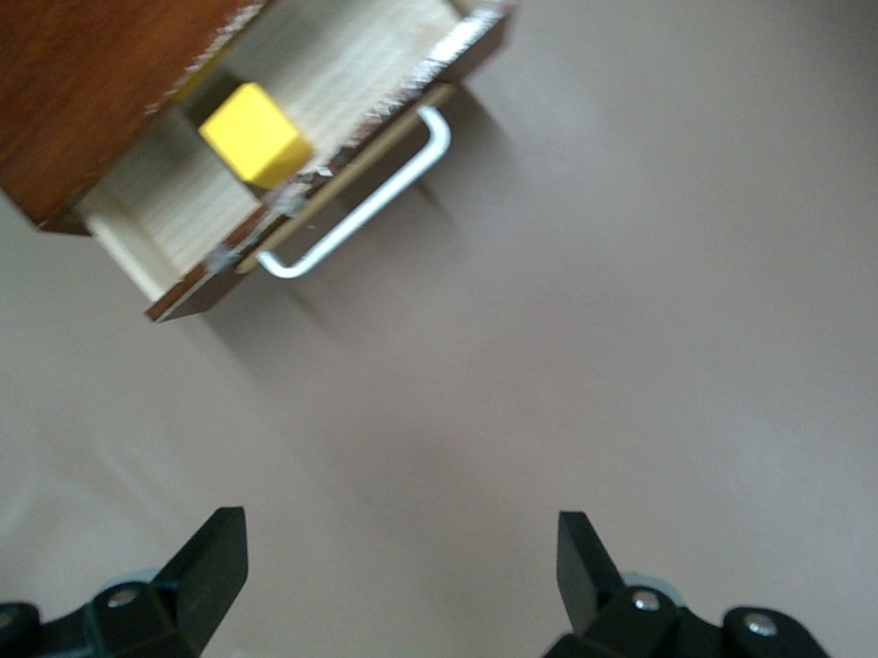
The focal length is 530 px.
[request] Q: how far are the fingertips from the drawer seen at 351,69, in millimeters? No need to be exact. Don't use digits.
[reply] three hundred fifty-eight millimetres
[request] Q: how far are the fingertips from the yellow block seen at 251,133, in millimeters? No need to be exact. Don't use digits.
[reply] three hundred seven millimetres
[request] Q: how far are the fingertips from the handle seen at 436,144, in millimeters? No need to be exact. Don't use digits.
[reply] two hundred ninety millimetres
